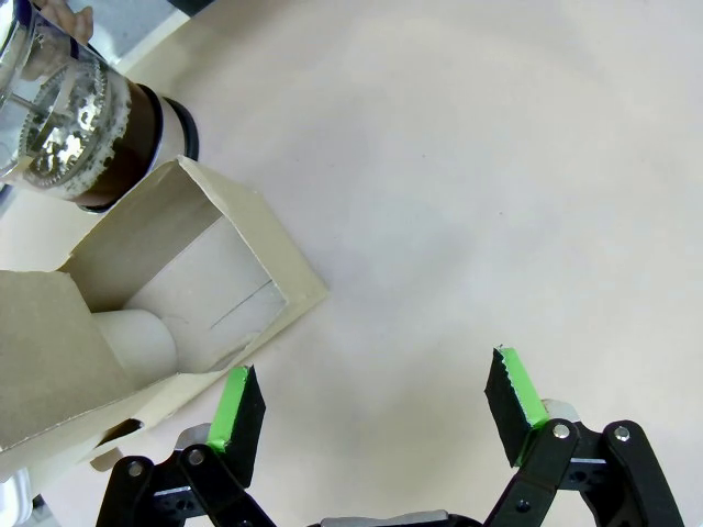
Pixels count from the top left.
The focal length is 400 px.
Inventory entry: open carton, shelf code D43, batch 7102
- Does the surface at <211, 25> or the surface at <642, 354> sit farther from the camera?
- Of the surface at <211, 25> and the surface at <642, 354>, the one sitting further away is the surface at <211, 25>.
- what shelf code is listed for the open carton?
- Shelf code D43
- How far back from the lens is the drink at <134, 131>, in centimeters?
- The depth of the drink at <134, 131> is 21 centimetres.
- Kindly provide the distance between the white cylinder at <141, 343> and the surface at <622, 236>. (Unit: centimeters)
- The distance separating the white cylinder at <141, 343> and the surface at <622, 236> is roughly 32 centimetres.
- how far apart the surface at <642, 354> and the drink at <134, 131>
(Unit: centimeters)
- A string stretched from the surface at <642, 354> to the drink at <134, 131> would measure 36 centimetres.
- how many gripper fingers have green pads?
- Two gripper fingers have green pads.
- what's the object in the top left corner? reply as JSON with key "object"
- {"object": "French press"}
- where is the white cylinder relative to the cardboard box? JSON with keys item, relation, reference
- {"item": "white cylinder", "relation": "in", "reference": "cardboard box"}
